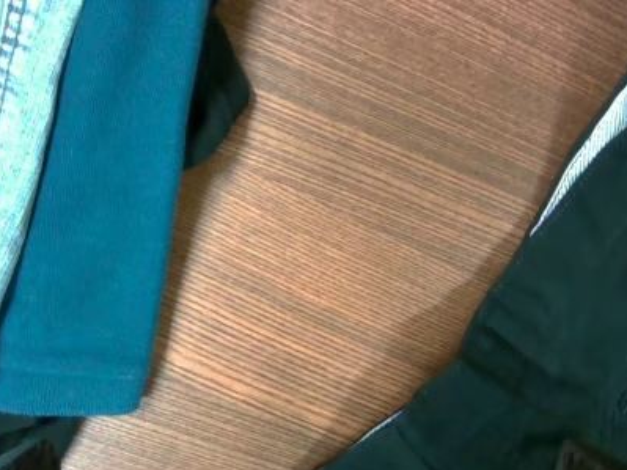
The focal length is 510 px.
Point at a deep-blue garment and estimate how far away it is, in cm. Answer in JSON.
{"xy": [65, 363], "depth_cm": 20.8}
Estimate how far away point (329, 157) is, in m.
0.231
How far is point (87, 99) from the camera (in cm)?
18.3
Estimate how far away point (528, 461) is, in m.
0.255
